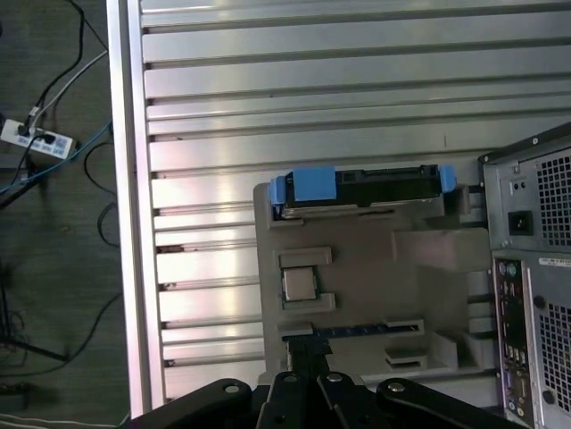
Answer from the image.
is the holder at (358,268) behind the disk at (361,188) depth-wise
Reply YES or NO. YES
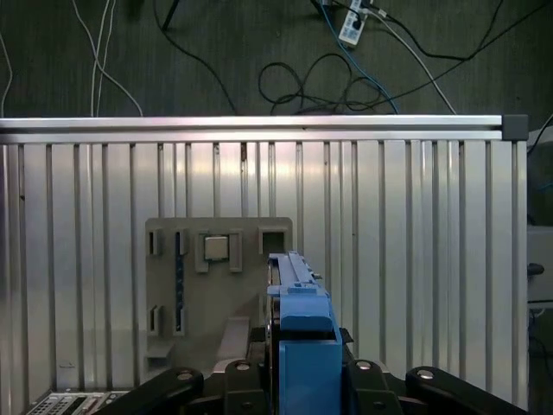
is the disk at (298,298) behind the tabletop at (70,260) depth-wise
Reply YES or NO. NO
